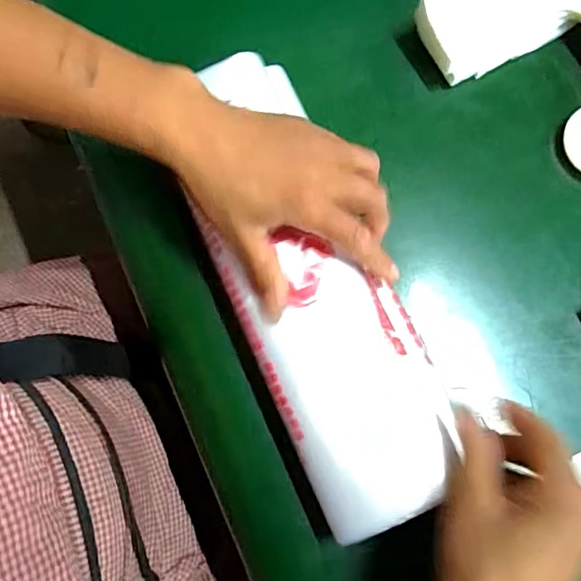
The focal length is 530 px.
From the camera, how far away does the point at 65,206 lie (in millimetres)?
1152

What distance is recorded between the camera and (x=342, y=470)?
29.3 cm

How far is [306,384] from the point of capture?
305 millimetres

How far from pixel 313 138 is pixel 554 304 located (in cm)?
19.8

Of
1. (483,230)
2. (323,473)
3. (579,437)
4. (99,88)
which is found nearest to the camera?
(99,88)

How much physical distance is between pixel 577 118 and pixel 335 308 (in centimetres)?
22.9

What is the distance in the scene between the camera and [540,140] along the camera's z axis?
0.38 metres

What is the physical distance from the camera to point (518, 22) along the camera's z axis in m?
0.38

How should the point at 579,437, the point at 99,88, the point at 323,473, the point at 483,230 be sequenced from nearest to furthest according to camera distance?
the point at 99,88 → the point at 323,473 → the point at 579,437 → the point at 483,230

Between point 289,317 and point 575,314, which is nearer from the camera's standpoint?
point 289,317

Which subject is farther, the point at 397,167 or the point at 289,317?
the point at 397,167

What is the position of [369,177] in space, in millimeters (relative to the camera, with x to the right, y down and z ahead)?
(48, -69, 320)

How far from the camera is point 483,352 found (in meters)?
0.35

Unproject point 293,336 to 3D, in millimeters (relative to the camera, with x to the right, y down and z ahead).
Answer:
(2, 27, 309)

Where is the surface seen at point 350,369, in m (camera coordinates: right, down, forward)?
(0.035, 0.045, 0.306)

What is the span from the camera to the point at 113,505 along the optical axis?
0.36 meters

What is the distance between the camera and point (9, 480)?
252 millimetres

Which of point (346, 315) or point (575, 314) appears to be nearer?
point (346, 315)

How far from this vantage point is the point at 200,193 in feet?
0.97

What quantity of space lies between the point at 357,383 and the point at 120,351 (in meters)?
0.24

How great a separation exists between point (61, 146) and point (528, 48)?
3.204ft

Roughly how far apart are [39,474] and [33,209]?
3.336ft

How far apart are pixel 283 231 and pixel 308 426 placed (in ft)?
0.38
